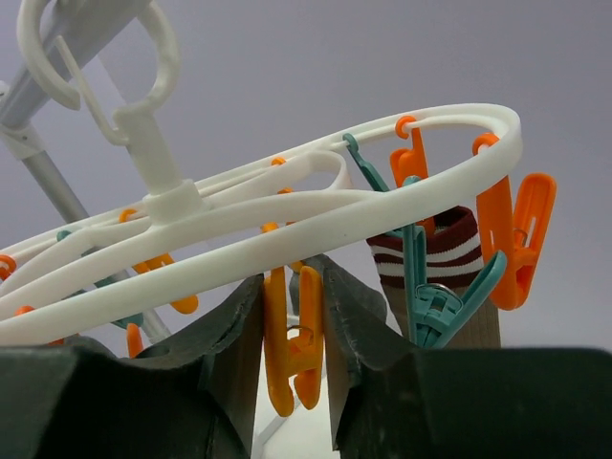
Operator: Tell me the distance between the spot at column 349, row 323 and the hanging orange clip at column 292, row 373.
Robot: 5.6 cm
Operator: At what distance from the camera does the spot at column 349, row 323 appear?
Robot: 9.2 cm
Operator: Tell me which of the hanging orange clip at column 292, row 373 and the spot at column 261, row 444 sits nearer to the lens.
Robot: the hanging orange clip at column 292, row 373
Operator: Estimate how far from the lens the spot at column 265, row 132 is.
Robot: 55.9 cm
